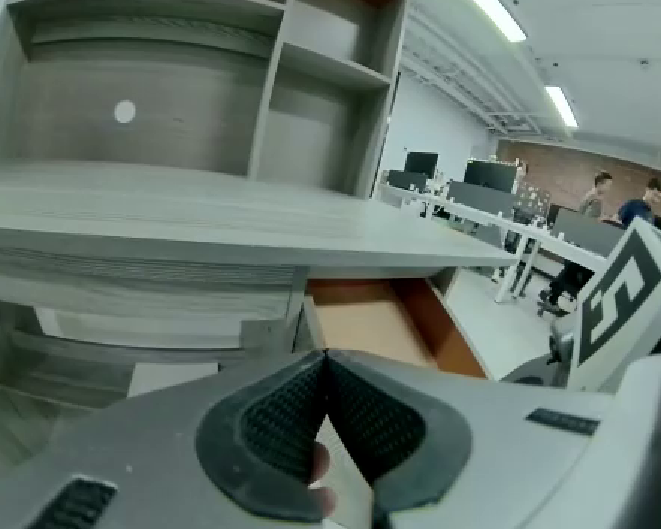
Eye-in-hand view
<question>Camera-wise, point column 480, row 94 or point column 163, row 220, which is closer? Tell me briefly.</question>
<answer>Point column 163, row 220, by the look of it.</answer>
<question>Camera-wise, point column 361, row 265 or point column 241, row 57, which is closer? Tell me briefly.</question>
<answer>Point column 361, row 265, by the look of it.</answer>
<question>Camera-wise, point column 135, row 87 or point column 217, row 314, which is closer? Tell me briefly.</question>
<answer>Point column 217, row 314, by the look of it.</answer>
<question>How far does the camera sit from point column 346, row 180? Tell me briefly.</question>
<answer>Somewhere near 57.1cm.</answer>
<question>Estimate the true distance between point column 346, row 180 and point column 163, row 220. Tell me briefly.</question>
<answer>51.9cm</answer>
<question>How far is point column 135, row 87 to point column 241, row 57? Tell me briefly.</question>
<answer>It's about 24.5cm.</answer>
